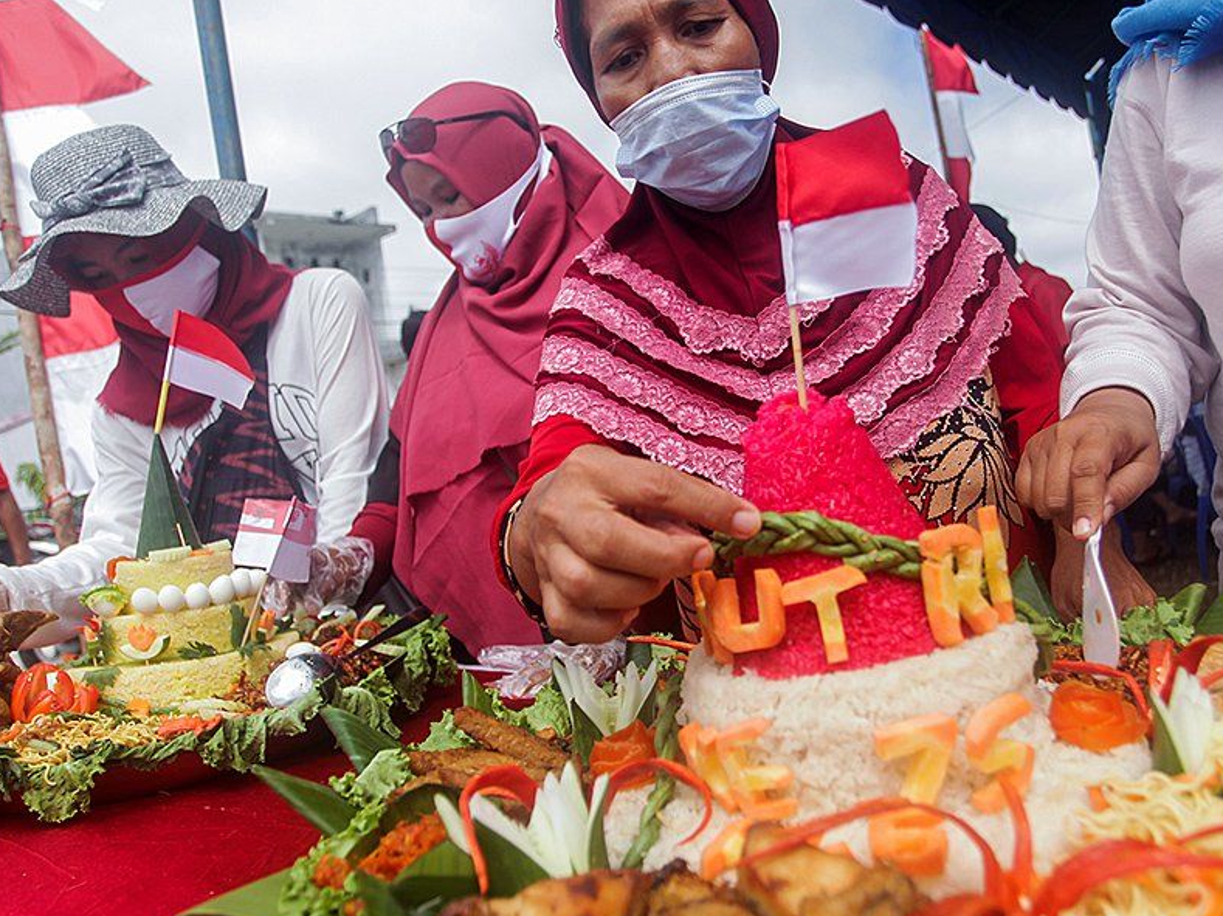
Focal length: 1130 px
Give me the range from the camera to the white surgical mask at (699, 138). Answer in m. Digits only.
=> 0.90
